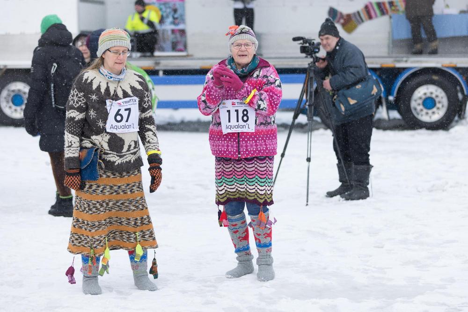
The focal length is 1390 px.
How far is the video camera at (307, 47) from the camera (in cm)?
1364.8
